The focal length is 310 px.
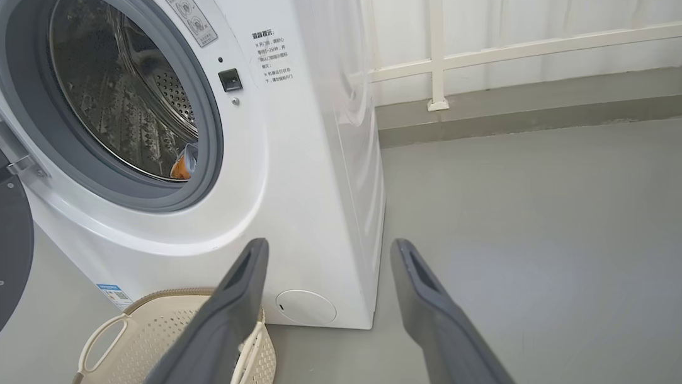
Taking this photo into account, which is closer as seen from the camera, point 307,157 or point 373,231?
point 307,157

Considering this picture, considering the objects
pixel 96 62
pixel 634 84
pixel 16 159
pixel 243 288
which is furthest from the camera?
pixel 634 84

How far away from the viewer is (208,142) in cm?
38.4

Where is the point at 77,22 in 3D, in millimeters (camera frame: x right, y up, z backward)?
(-443, 287, -479)

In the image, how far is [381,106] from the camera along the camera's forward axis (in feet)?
4.06

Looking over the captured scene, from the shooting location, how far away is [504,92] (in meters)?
1.15

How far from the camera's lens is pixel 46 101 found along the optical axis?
43.3cm

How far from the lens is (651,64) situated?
105.9 centimetres

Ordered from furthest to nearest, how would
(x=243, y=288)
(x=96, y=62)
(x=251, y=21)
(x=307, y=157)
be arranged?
(x=96, y=62), (x=307, y=157), (x=251, y=21), (x=243, y=288)

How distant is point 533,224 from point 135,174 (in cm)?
81.3

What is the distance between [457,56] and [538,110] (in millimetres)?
325

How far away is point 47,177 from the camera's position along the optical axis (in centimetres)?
47.0

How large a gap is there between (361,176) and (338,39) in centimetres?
20.5

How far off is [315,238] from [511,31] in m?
1.05

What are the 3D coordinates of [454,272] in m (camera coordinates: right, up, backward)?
(0.231, -0.163, -0.641)

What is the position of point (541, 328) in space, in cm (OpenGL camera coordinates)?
(32.5, -22.2, -51.2)

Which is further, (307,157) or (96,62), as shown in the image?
(96,62)

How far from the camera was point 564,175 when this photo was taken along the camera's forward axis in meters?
0.81

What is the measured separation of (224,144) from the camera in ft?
1.27

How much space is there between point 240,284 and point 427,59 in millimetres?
1180

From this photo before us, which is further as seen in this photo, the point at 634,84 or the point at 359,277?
the point at 634,84

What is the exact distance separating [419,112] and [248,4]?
3.077ft

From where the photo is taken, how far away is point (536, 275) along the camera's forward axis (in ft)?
1.96
